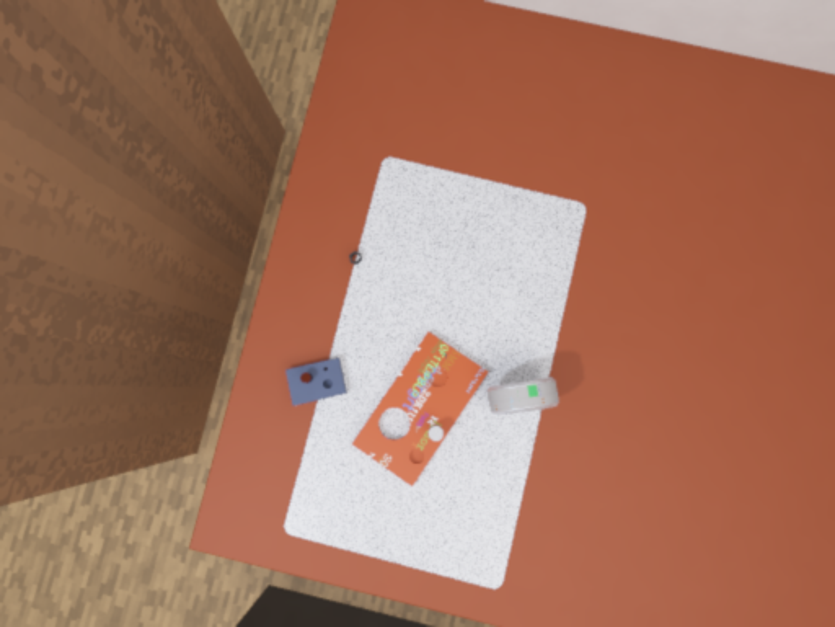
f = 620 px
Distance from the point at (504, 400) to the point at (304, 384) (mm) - 260 mm
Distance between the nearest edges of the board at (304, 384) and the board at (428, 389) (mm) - 42 mm
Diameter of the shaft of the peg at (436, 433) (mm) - 18 mm
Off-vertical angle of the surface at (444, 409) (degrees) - 90 degrees
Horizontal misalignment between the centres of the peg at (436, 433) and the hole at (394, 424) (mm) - 54 mm
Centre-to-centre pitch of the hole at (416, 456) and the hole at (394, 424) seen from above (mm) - 50 mm
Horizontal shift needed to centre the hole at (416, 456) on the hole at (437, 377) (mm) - 104 mm
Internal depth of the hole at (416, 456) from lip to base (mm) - 8 mm
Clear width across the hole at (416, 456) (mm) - 19 mm
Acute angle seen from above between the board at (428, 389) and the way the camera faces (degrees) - 39 degrees
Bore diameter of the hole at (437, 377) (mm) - 25 mm
